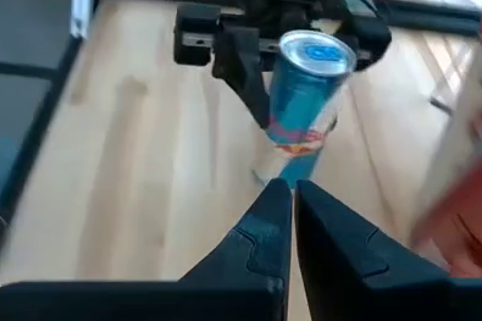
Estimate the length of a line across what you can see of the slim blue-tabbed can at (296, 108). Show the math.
Real size: about 4.7 cm
Edge pixels: (270, 103), (334, 117)
Apparent size = sqrt((334 - 270)^2 + (117 - 103)^2) = 66 px
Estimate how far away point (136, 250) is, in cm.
36.7
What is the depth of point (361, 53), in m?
0.356
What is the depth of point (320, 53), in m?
0.263
